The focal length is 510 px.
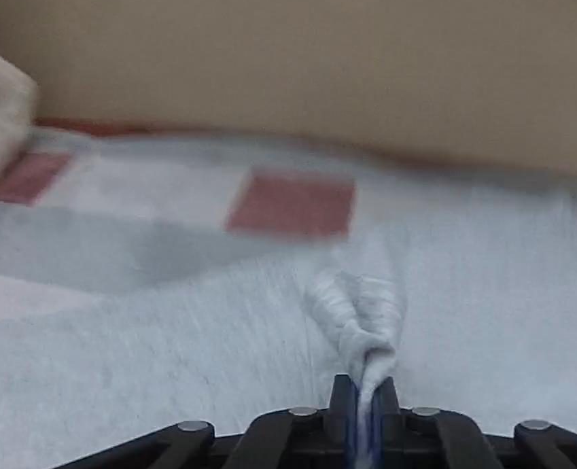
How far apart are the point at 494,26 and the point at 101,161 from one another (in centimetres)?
28.4

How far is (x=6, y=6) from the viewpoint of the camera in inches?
13.58

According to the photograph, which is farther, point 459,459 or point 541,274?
point 541,274

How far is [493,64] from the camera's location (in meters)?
0.26

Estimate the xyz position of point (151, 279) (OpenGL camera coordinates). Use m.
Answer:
(-0.081, -0.025, -0.292)

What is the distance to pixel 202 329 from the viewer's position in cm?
26.0

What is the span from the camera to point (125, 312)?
0.27 m

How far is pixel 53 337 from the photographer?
25.2cm

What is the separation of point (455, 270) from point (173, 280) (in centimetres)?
16.7

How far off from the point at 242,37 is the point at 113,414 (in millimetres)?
232

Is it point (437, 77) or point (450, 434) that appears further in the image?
point (437, 77)

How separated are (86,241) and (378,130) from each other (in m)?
0.20

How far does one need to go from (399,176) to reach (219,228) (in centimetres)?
12.1

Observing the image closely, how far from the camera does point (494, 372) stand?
231 mm

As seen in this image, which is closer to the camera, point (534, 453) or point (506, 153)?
point (534, 453)

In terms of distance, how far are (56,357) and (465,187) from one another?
26.1 centimetres

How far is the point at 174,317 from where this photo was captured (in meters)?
0.27

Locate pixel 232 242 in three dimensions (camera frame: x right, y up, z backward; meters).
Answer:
(-0.036, -0.005, -0.319)

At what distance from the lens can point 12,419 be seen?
0.675 ft

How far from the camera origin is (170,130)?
361 millimetres

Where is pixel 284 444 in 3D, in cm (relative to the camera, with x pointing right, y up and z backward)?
(-0.1, -3.9, -8.9)
